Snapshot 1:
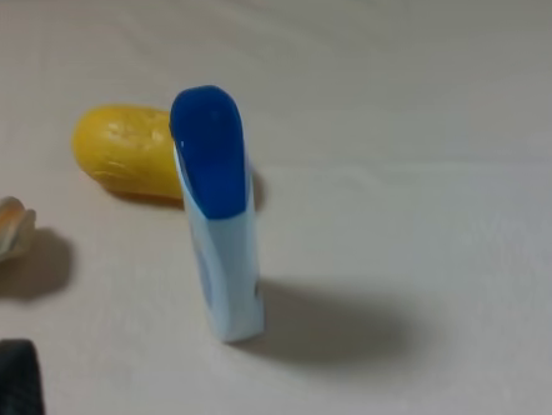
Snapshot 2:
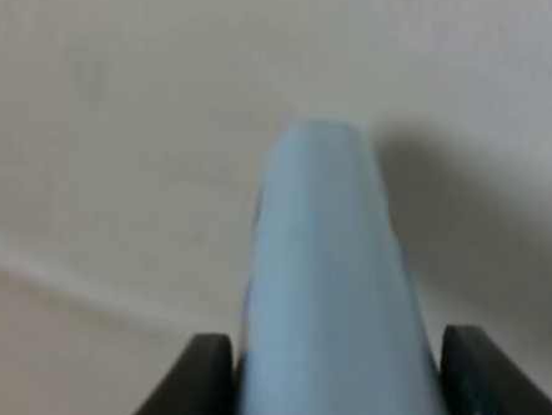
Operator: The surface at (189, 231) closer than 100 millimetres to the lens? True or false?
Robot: False.
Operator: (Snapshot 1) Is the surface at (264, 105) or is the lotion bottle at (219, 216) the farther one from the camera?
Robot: The surface at (264, 105) is further.
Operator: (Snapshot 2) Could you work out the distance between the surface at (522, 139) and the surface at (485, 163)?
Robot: roughly 15 millimetres
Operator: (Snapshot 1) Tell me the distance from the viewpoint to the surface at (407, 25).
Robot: About 647 millimetres.
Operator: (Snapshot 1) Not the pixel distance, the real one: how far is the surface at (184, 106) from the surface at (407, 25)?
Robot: 353 millimetres or so.
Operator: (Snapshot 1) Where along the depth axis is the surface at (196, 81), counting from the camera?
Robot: The camera is 610 millimetres from the surface at (196, 81).
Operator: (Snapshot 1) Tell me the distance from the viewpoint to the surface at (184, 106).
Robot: Maybe 350 millimetres.
